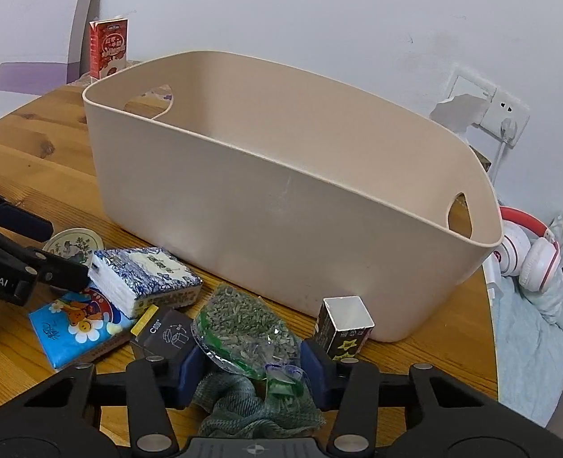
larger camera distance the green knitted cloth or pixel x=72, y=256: pixel x=72, y=256
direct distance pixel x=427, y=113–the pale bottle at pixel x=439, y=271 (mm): no pale bottle visible
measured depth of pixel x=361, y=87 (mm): 588
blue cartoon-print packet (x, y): x=79, y=330
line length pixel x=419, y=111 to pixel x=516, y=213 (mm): 268
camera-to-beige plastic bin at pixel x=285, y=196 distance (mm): 168
